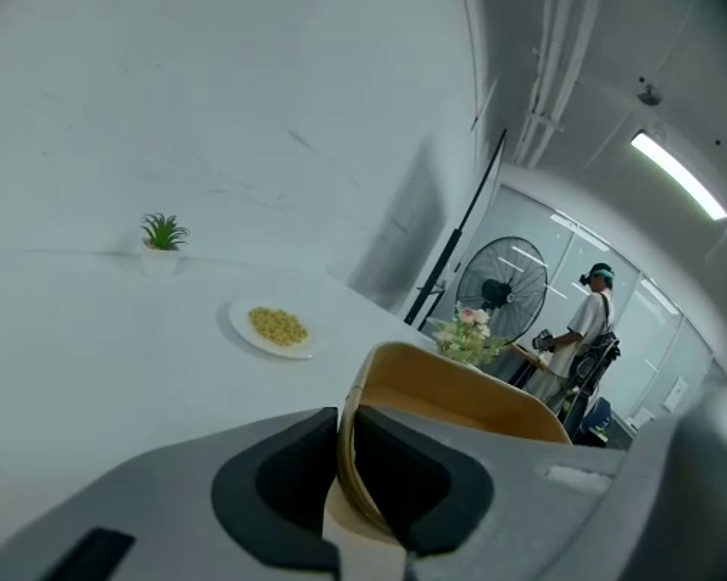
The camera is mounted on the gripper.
Q: Figure out the depth difference between the surface at [514, 134] and the closer small green potted plant at [163, 233]
(Unit: inches) Leave out the unit.
A: 86.4
